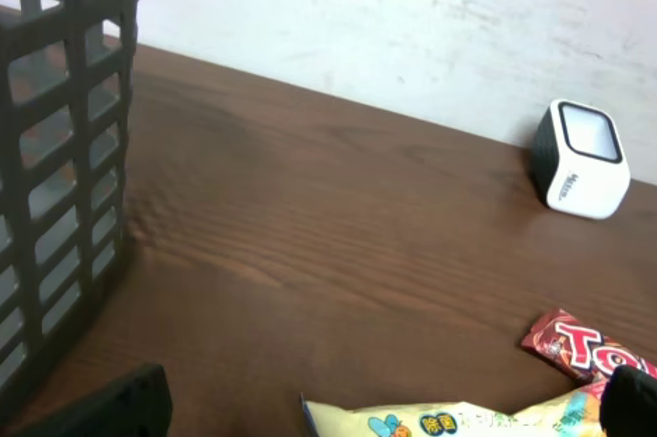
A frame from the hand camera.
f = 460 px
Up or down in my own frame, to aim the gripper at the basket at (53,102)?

Up

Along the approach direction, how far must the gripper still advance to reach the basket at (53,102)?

7.8 centimetres

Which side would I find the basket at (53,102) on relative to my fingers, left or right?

Left

